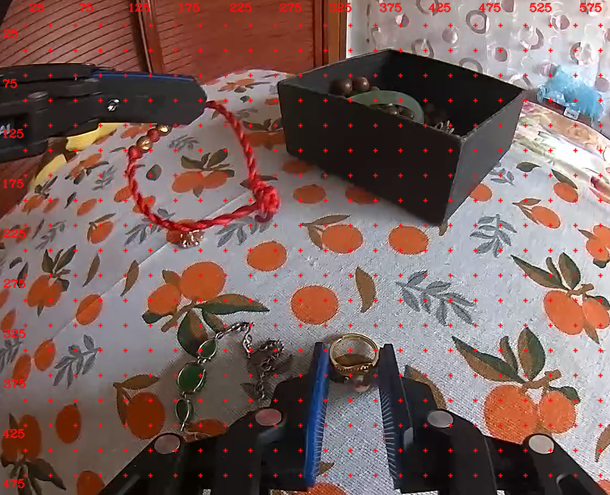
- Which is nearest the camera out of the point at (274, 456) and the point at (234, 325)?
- The point at (274, 456)
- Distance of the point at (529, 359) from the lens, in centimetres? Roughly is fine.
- 11 cm
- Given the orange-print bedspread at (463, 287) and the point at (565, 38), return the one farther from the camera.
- The point at (565, 38)
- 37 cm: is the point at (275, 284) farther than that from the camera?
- No
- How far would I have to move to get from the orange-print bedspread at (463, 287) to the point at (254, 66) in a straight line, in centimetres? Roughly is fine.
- 111 cm
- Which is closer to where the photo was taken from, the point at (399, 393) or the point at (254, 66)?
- The point at (399, 393)
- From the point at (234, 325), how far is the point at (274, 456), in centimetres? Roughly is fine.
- 8 cm
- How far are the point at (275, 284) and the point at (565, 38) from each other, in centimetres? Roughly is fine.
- 202 cm
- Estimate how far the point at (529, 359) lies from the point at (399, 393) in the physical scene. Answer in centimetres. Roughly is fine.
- 8 cm
